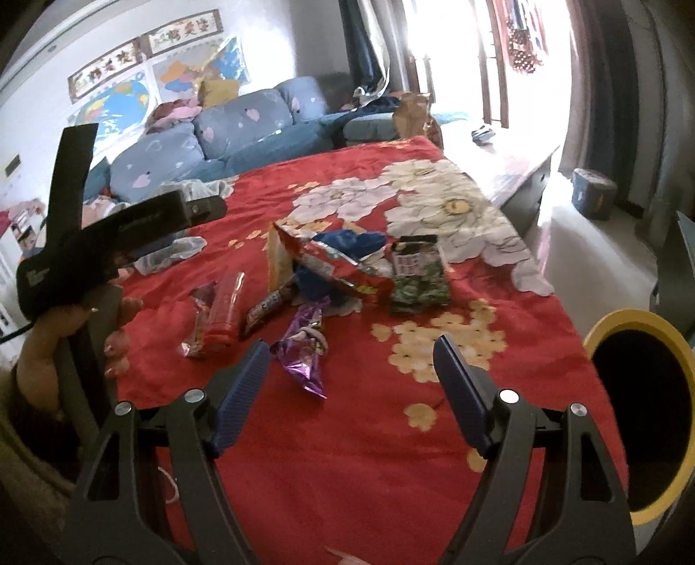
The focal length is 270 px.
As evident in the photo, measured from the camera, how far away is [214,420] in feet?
0.210

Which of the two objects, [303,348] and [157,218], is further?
[303,348]

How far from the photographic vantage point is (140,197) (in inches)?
68.68

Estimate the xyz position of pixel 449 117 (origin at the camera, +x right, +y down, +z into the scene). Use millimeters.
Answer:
(726, -1124, 1559)

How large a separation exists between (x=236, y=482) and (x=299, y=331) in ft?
0.395

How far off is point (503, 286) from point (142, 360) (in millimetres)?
372

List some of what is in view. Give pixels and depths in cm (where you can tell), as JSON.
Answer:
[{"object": "blue wrapper", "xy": [348, 244], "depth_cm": 23.1}, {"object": "purple wrapper", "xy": [304, 352], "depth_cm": 17.8}, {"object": "red snack bag", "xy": [335, 265], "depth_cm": 21.2}, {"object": "yellow-rimmed bin", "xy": [639, 417]}, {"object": "green packet", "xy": [419, 278], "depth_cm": 22.3}]

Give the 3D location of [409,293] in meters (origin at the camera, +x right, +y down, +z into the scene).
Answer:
(0.052, 0.014, 0.219)

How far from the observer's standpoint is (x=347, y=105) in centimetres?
241.0

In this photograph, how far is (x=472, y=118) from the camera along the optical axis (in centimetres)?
167.4

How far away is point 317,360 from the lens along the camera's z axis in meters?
0.179

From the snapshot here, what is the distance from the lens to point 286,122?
2.381 metres

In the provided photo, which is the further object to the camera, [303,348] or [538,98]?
[538,98]

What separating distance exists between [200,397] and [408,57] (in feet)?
9.994

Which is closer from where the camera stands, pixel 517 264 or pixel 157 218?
pixel 157 218

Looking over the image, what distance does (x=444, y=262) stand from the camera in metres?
0.223

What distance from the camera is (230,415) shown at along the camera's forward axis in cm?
7.1

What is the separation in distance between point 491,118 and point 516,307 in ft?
8.156
